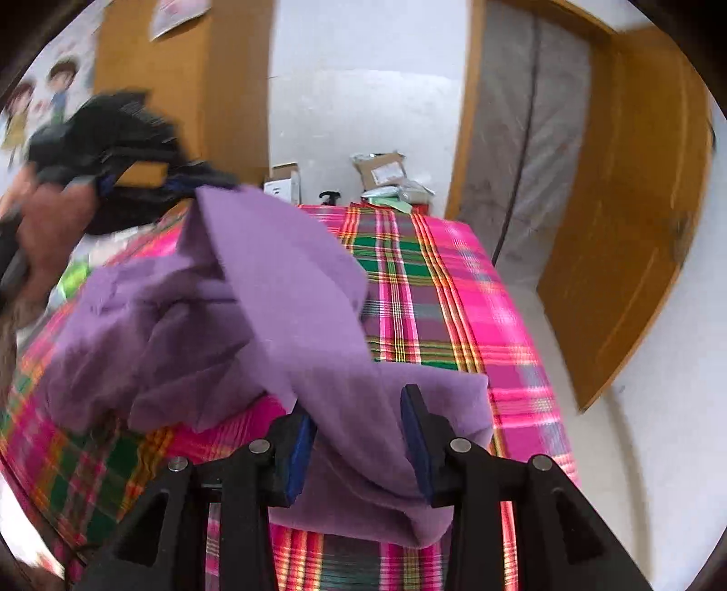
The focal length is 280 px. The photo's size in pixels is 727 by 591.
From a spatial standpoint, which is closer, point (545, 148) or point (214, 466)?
point (214, 466)

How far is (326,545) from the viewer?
0.134 meters

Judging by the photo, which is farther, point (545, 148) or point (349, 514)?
point (545, 148)

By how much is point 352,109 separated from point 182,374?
4.475 ft

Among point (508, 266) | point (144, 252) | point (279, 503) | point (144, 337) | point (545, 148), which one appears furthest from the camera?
point (508, 266)

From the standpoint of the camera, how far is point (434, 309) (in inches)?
13.09

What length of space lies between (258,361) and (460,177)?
1340 millimetres

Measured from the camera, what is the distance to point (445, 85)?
909 mm

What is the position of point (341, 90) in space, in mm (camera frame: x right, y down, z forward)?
(-94, -1093, 1006)

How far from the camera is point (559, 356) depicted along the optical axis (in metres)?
1.254

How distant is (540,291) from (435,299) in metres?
1.765

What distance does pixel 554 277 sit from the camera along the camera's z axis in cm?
147.6

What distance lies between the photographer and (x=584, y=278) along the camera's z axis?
3.648ft

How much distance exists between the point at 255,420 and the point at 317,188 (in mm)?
1394

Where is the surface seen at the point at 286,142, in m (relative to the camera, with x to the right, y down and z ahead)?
(-0.386, -0.917, 1.210)

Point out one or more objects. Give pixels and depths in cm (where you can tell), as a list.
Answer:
- garment (273, 296)
- open wooden door (626, 250)
- wooden wardrobe (181, 90)
- plaid cover (455, 296): 35.6 cm

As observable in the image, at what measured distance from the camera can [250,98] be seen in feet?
2.948

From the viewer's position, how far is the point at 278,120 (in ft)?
3.723
